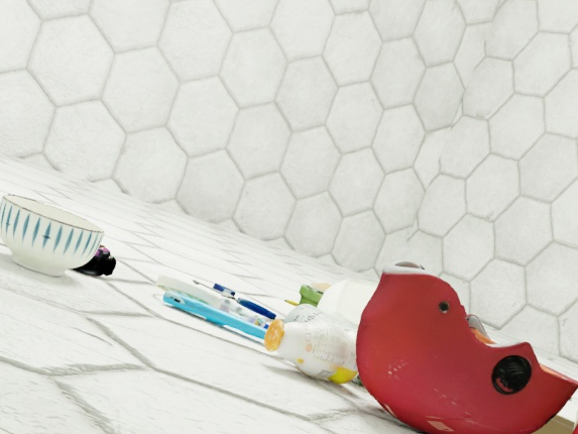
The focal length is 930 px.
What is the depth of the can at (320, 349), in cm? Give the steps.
Edge pixels: (275, 321), (355, 360)
True span ~ 10.7 cm
Apparent span = sqrt((355 - 275)**2 + (360 - 321)**2) = 89 px
Distance from the camera = focal length * true span / apparent span = 930 * 10.7 / 89 = 111.8 cm
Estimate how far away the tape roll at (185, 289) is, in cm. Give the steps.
Edge pixels: (157, 279), (222, 300)
True span ~ 8.6 cm
Apparent span = sqrt((222 - 157)**2 + (300 - 279)**2) = 68 px
Distance from the camera = focal length * true span / apparent span = 930 * 8.6 / 68 = 117.6 cm
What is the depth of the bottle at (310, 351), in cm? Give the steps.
Edge pixels: (264, 338), (357, 369)
True span ~ 10.6 cm
Apparent span = sqrt((357 - 264)**2 + (369 - 338)**2) = 98 px
Distance from the camera = focal length * true span / apparent span = 930 * 10.6 / 98 = 100.6 cm
